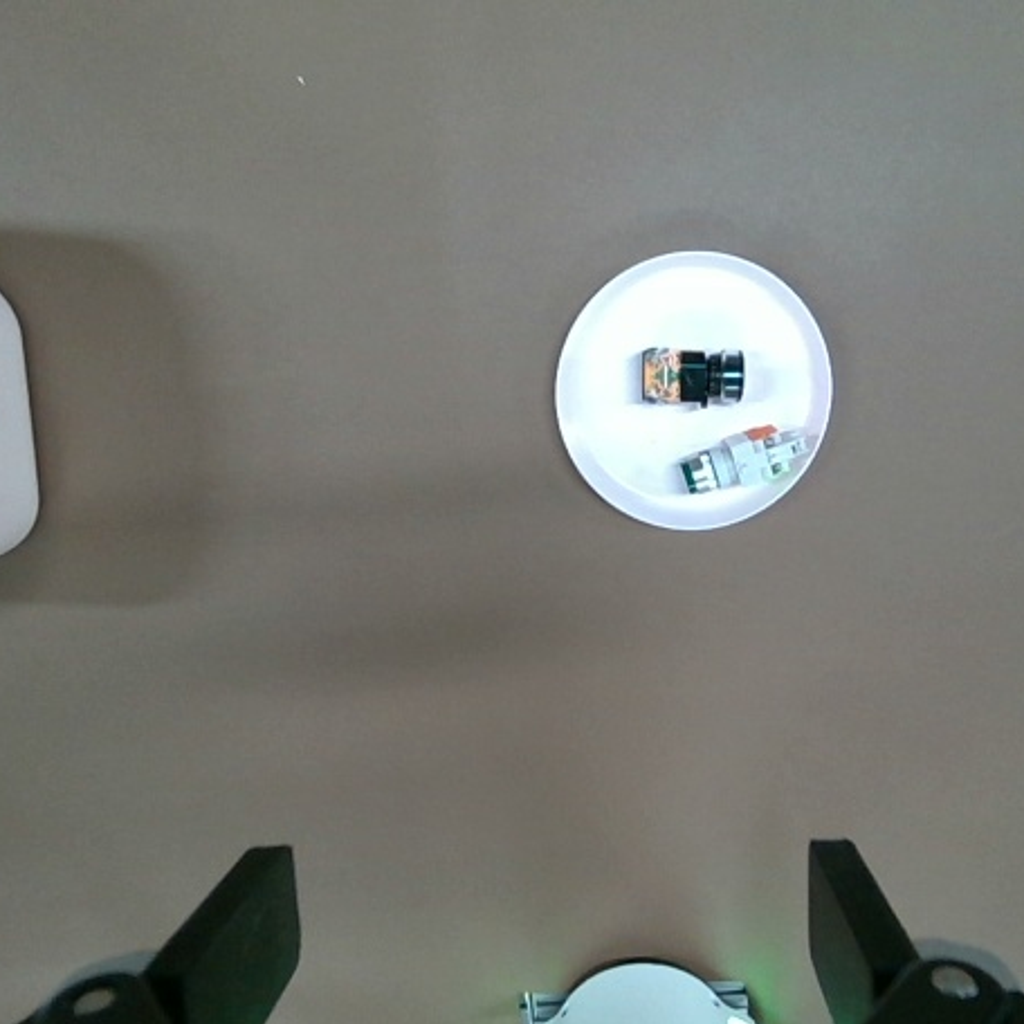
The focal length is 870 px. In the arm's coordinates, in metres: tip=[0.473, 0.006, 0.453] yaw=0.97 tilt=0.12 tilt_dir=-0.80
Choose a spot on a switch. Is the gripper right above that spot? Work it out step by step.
Switch: at (690, 373)
Going straight down, the gripper lands at: (601, 476)
Error right in the picture ≈ 0.059 m
Error up in the picture ≈ 0.070 m
Picture right, in the arm's axes = (cos(yaw), sin(yaw)) = (cos(0.97), sin(0.97)) = (0.565, 0.825)
Picture up, in the arm's axes = (-sin(yaw), cos(yaw)) = (-0.825, 0.565)
Move = error right * picture right + error up * picture up = 0.059 * (0.565, 0.825) + 0.070 * (-0.825, 0.565) = (-0.024, 0.088) m
Target = tip + move = (0.473, 0.006) + (-0.024, 0.088) = (0.449, 0.094) m
Length of the move = sqrt((-0.024)^2 + 0.088^2) = 0.091 m
Lined up (within 0.02 m)? 0.091 >= 0.02, so no
